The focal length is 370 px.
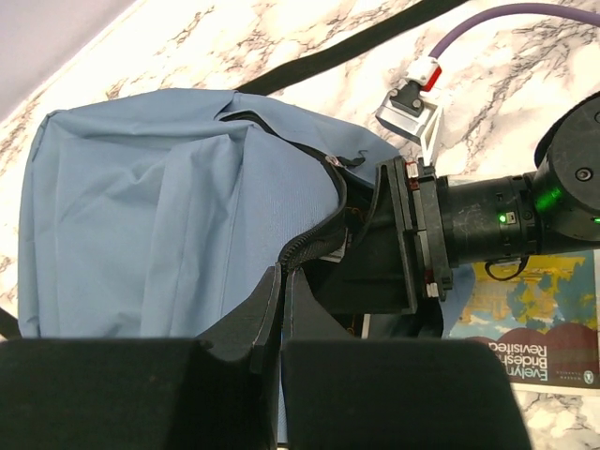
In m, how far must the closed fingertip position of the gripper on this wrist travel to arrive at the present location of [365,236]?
0.102

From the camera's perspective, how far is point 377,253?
236 mm

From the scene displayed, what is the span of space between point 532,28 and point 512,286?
0.885ft

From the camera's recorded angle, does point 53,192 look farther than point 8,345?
Yes

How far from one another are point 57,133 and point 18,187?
170mm

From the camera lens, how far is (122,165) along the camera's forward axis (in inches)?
13.84

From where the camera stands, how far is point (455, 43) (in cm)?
39.4

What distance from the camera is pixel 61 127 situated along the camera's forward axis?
379 millimetres

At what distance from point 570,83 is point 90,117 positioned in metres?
0.484

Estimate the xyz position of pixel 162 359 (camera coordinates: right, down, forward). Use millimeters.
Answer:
(-12, 11, 32)

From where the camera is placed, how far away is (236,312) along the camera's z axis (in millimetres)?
96

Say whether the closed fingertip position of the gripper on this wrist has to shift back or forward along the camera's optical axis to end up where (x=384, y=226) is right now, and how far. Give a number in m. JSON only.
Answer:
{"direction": "forward", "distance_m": 0.086}

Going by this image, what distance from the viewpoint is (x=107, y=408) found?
0.097 feet

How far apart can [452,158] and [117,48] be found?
446mm

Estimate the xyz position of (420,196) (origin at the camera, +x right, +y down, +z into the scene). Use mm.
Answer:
(74, -21, 232)

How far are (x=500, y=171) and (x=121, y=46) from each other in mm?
490

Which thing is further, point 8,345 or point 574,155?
point 574,155

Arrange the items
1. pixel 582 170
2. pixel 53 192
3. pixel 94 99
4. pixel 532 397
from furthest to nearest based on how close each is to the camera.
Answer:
pixel 94 99 > pixel 53 192 > pixel 532 397 > pixel 582 170

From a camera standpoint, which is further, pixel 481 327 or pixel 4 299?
pixel 4 299

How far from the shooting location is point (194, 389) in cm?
3.7

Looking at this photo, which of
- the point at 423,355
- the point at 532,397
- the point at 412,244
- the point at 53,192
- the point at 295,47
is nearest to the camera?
the point at 423,355

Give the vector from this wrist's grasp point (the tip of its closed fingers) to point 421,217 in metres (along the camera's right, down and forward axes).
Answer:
(0.081, -0.026, 0.081)

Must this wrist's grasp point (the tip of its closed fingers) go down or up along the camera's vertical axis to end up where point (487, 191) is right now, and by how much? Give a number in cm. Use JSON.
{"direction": "up", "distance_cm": 4.3}

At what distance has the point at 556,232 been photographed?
212 mm

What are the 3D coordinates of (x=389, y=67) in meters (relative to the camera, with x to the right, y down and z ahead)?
(0.096, -0.180, 0.405)

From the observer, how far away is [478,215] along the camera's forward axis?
0.229 m

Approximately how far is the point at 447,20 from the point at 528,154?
17.1cm
